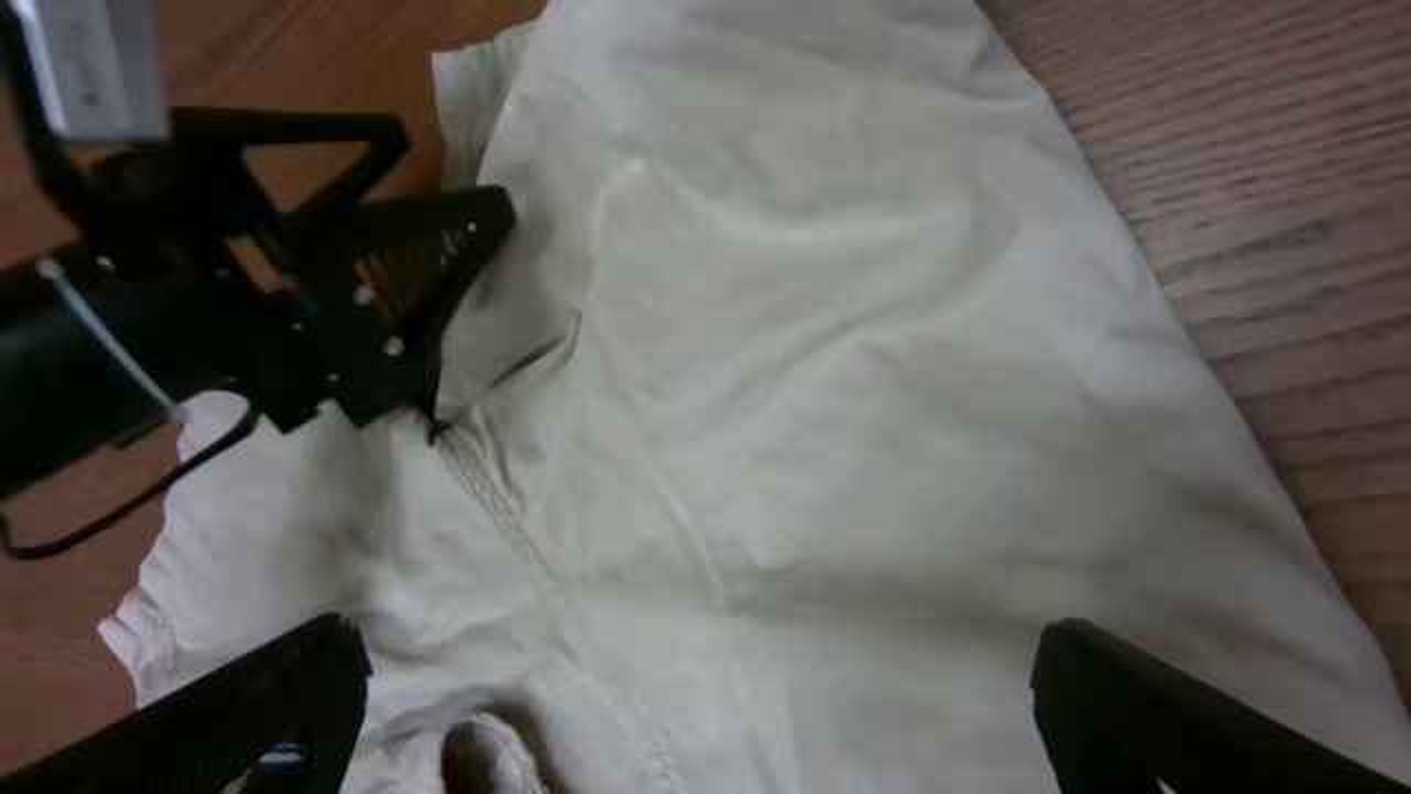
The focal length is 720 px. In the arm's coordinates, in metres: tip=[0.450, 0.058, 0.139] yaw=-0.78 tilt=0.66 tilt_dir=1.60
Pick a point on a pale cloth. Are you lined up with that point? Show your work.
Pale cloth: at (865, 444)
Where the gripper would land if lowered straight down: (931, 509)
Offset right in the picture ≈ -0.020 m
Offset up in the picture ≈ 0.019 m
Picture right, in the arm's axes = (cos(yaw), sin(yaw)) = (cos(-0.78), sin(-0.78)) = (0.711, -0.703)
Picture up, in the arm's axes = (-sin(yaw), cos(yaw)) = (0.703, 0.711)
Move = offset right · picture right + offset up · picture up = -0.020 · (0.711, -0.703) + 0.019 · (0.703, 0.711) = (-0.001, 0.028) m
Goal = tip + move = (0.450, 0.058) + (-0.001, 0.028) = (0.449, 0.086) m
Length of the move = √((-0.001)² + 0.028²) = 0.028 m
Lined up (within 0.02 m)? 0.028 ≥ 0.02, so no
